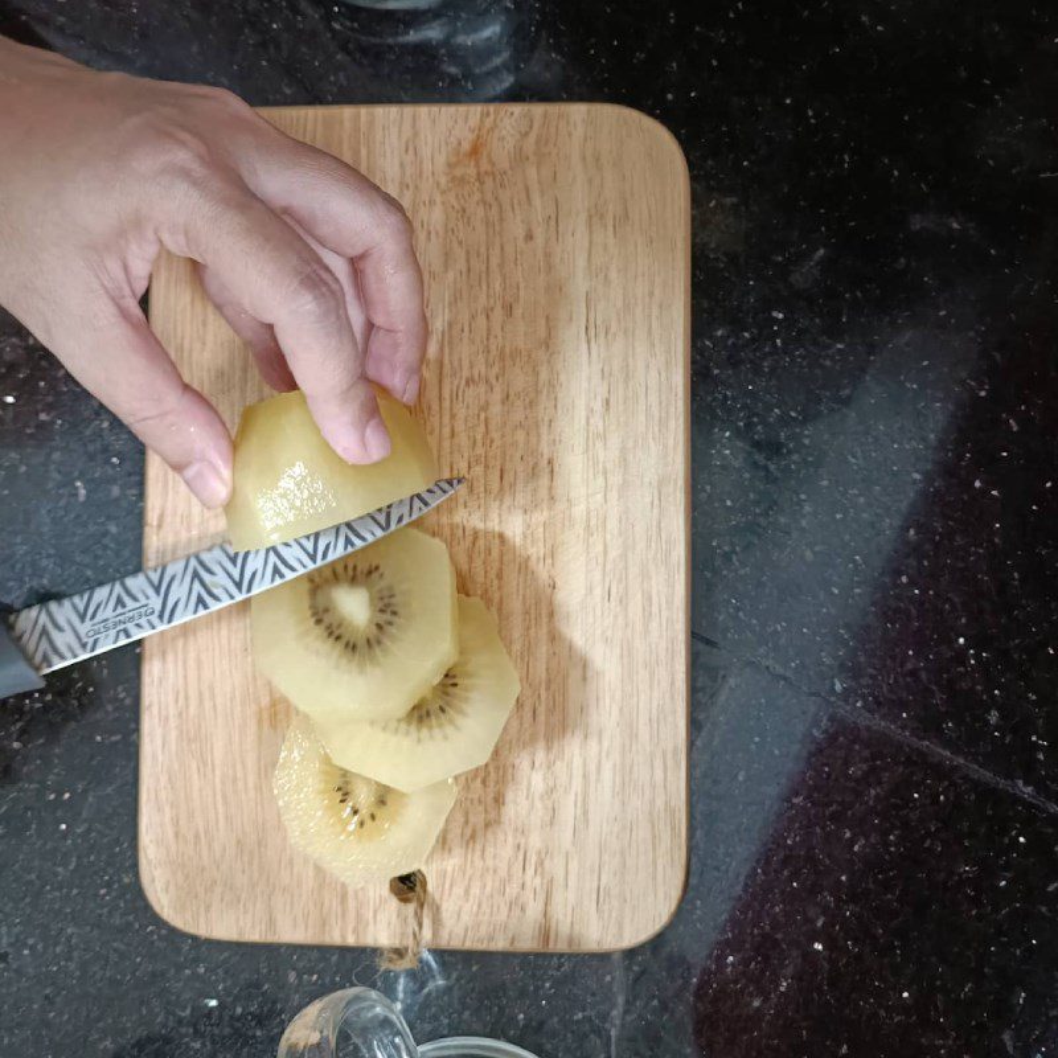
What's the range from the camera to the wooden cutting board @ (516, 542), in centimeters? 45.0 centimeters
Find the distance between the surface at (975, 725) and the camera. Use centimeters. 48.7 centimeters
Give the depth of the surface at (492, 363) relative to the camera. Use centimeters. 45.1 centimeters
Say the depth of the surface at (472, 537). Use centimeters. 45.1 centimeters
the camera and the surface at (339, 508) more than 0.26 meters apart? Yes
